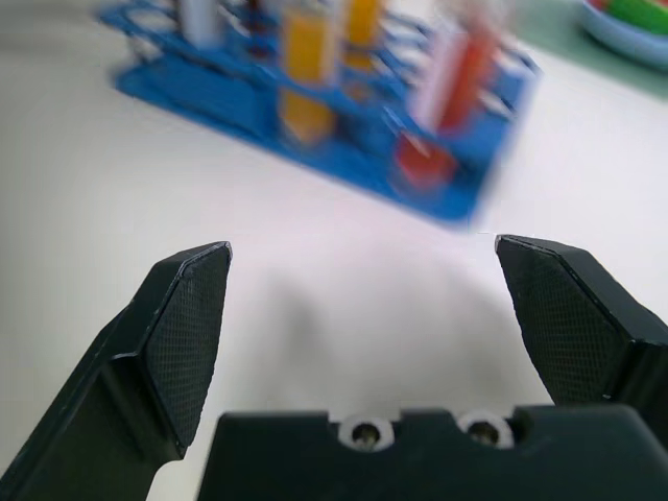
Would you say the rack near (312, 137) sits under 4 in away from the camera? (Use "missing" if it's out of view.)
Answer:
no
